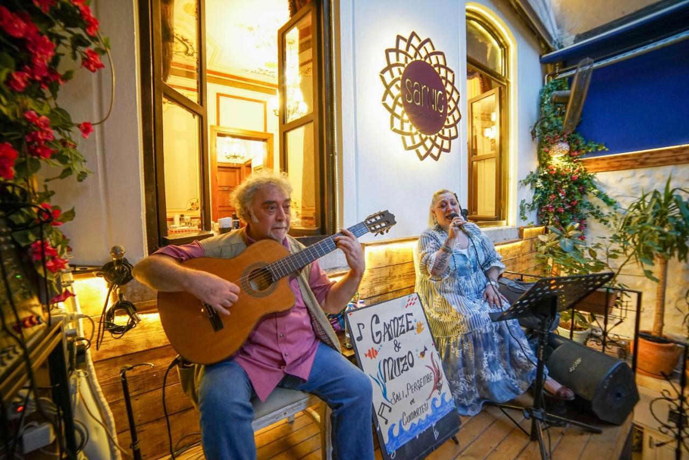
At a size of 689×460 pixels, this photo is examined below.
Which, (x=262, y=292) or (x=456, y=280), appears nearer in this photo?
(x=262, y=292)

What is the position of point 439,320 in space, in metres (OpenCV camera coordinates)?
(0.72, 0.69, 2.09)

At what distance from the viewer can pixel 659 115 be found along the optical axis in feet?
12.6

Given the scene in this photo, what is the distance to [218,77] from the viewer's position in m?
4.61

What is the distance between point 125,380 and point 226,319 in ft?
1.92

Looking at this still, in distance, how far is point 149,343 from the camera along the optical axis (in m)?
1.54

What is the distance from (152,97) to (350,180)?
1396 millimetres

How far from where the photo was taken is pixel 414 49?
281cm

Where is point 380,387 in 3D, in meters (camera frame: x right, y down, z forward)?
(0.19, 0.86, 1.50)

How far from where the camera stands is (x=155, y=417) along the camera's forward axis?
1.54 m

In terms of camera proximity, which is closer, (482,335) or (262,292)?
(262,292)

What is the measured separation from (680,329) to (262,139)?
680cm

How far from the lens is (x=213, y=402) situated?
1043 millimetres

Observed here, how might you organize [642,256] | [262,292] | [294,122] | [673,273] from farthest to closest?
[673,273] → [642,256] → [294,122] → [262,292]

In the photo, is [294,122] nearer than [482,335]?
No

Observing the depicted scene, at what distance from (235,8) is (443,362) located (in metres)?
4.24

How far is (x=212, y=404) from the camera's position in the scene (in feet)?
3.42

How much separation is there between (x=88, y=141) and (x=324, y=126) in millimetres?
1485

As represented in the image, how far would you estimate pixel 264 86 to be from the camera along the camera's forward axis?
198 inches

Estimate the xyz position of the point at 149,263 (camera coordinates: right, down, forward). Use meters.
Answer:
(-0.82, 0.14, 1.16)

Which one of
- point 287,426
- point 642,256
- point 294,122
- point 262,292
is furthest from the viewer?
point 642,256

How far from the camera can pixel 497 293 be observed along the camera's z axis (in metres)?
2.14

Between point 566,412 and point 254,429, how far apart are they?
2105mm
